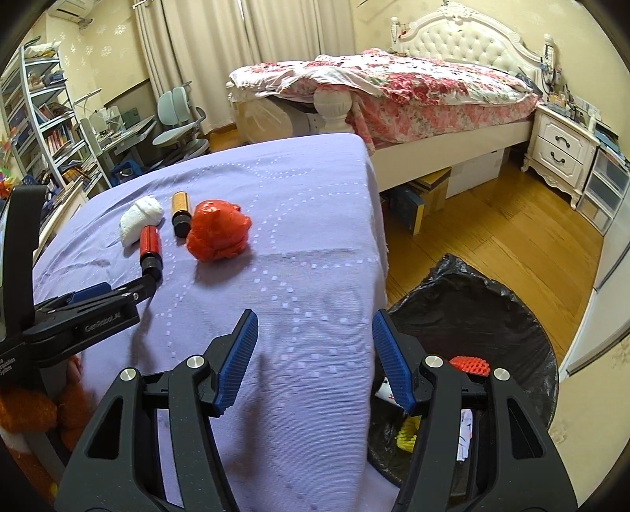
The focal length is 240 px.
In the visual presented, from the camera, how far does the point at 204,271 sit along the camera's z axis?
0.598 feet

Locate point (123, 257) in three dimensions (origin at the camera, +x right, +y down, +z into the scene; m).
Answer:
(-0.229, 0.004, 0.221)

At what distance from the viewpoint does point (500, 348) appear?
0.240m

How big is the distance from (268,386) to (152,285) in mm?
134

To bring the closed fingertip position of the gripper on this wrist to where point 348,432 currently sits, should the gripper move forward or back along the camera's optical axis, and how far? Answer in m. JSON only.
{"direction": "back", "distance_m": 0.037}

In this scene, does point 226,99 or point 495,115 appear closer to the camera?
point 495,115

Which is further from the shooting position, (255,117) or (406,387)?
(255,117)

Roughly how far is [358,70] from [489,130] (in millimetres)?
785

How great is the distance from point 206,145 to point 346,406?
2.483 metres

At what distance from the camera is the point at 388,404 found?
0.237 m

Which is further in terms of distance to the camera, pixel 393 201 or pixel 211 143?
pixel 211 143

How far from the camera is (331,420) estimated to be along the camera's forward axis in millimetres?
97

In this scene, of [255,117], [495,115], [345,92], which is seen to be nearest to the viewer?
[345,92]

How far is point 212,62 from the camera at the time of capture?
1831 mm

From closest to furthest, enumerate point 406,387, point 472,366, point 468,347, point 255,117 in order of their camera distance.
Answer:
point 406,387 → point 472,366 → point 468,347 → point 255,117

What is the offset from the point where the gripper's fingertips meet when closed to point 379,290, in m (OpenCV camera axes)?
(0.042, -0.012, 0.031)

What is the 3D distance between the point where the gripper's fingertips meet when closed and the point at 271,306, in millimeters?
36

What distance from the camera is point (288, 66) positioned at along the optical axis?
3.858 ft

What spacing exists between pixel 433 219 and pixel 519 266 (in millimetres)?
471

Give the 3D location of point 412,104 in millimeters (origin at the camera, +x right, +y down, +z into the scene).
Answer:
(279, -431, 565)

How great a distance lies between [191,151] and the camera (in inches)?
79.71

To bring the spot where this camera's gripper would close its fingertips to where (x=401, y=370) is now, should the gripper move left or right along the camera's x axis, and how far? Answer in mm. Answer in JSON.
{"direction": "right", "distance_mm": 29}

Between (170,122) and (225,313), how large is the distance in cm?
259.8

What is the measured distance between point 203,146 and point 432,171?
6.740 feet

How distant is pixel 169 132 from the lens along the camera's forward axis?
5.930 feet

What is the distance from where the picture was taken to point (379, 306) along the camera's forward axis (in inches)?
6.05

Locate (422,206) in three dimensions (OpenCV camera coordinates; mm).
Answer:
(424, -189, 894)
